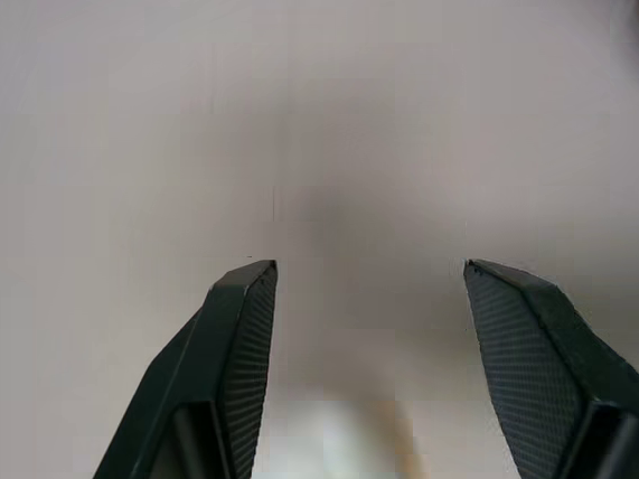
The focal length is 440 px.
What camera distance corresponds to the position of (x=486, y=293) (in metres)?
0.094

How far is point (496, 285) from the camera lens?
0.286 feet

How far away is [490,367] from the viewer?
0.291 feet

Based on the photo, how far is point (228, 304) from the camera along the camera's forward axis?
0.073 meters

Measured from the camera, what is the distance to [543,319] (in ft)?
0.229

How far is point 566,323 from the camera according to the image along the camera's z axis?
69 mm

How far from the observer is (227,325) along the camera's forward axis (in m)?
0.069

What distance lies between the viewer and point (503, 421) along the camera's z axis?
0.082m

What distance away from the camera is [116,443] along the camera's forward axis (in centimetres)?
5.9
